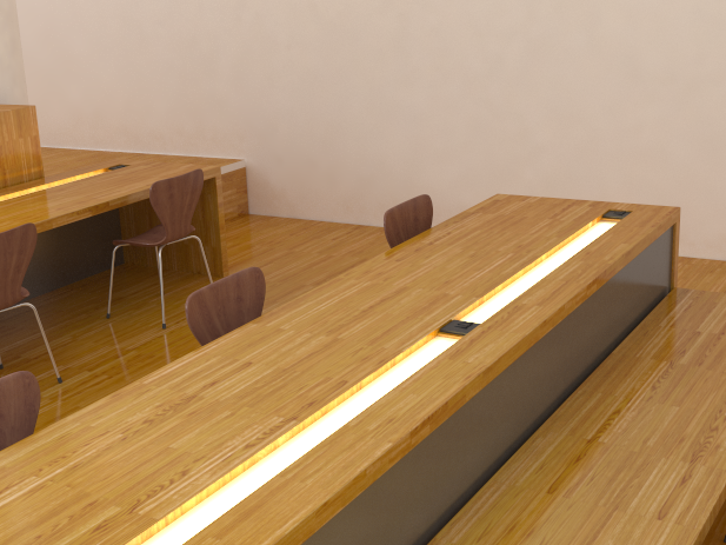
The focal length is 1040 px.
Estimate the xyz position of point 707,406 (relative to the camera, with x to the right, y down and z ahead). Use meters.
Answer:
(1.00, 0.39, 3.14)

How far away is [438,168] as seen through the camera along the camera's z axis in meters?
6.25

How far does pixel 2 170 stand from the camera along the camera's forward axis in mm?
5177

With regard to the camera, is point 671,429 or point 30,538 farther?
point 671,429

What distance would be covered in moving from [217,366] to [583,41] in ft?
11.8

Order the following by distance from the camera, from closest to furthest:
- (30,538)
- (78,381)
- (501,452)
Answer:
(30,538) → (501,452) → (78,381)

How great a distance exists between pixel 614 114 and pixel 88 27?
12.5 feet

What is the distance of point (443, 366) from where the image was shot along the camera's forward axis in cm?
267

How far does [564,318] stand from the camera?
123 inches

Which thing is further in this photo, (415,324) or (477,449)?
(415,324)

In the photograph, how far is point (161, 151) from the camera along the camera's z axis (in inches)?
287

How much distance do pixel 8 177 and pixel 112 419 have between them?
125 inches

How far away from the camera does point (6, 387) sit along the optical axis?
2.44 m

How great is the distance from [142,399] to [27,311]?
290cm

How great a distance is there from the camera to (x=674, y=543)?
7.99ft

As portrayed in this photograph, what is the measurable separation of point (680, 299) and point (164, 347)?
216 cm

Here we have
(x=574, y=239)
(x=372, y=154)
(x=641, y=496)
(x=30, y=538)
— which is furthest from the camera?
(x=372, y=154)

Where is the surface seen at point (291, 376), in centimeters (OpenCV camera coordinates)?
(-18, 26, 263)

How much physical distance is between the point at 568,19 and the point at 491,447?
3.46 meters

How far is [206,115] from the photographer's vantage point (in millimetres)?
7017

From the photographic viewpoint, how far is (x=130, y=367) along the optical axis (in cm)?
438

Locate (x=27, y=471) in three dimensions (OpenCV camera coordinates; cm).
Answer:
(-71, 42, 217)

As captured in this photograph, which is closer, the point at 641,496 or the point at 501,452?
the point at 641,496
